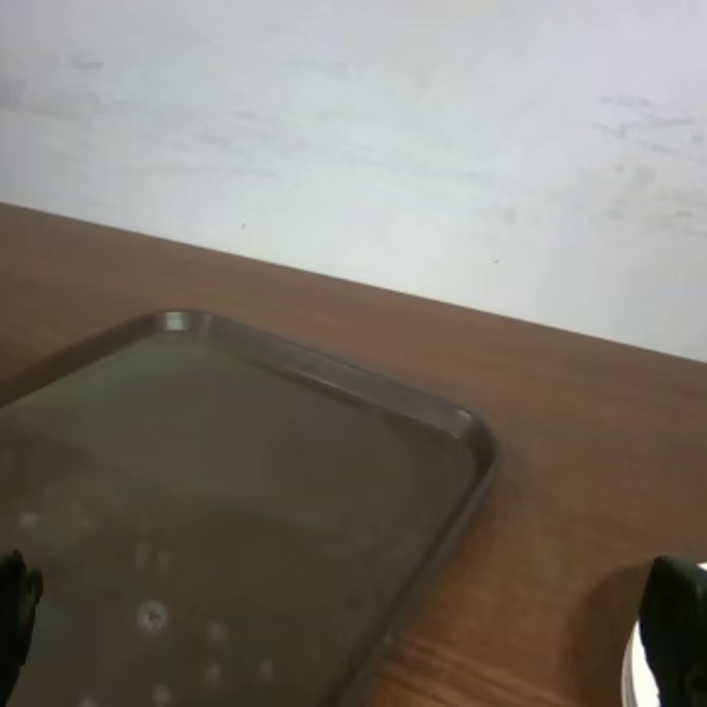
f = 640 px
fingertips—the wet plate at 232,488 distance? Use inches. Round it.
It measures 11 inches.
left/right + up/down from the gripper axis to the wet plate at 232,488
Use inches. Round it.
It's 2 inches left and 6 inches down in the gripper's frame.
